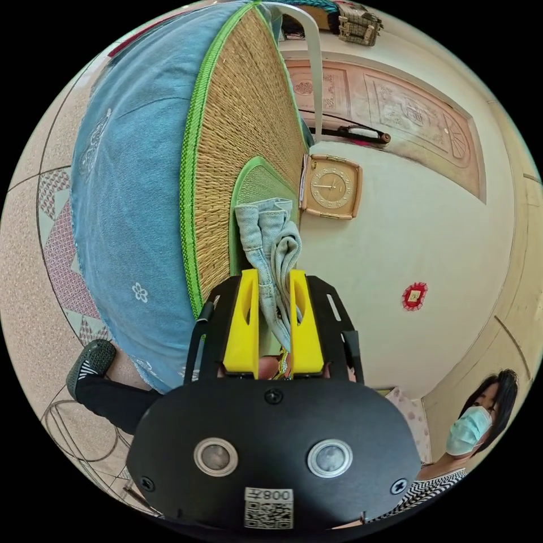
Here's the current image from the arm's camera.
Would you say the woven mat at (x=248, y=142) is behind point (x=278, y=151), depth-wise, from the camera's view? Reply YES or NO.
NO
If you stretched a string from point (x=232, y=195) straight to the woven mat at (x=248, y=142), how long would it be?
10.8 cm
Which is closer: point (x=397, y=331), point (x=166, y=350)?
point (x=166, y=350)
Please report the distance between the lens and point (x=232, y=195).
21.4 cm
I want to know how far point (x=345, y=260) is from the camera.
125.5 cm
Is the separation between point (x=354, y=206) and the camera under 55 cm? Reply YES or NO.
NO
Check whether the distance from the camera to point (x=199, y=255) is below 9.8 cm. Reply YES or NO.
NO
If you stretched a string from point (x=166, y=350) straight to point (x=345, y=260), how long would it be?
133.2 cm
